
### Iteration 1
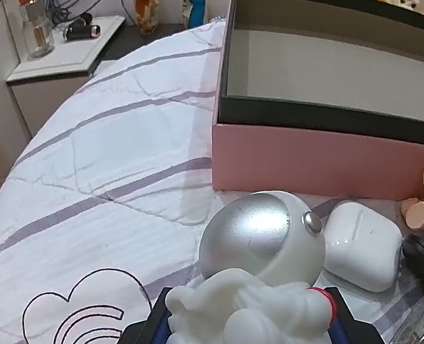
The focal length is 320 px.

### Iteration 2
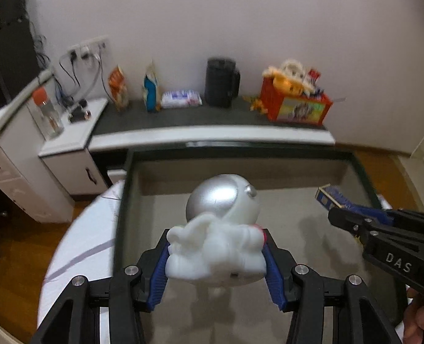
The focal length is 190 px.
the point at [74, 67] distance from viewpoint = 67.0 cm
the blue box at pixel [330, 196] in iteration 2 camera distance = 16.3 cm
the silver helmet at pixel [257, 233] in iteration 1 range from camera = 9.6 cm
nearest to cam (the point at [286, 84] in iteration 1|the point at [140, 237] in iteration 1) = the point at [140, 237] in iteration 1
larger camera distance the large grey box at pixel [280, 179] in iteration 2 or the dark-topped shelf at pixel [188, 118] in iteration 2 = the dark-topped shelf
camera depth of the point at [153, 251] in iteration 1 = 14.8 cm
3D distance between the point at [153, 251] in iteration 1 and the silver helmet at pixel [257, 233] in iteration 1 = 6.9 cm
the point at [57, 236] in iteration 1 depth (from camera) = 15.2 cm
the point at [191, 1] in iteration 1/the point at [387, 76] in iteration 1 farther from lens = the point at [191, 1] in iteration 1
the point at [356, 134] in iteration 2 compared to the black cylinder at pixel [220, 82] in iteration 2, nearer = the black cylinder at pixel [220, 82] in iteration 2
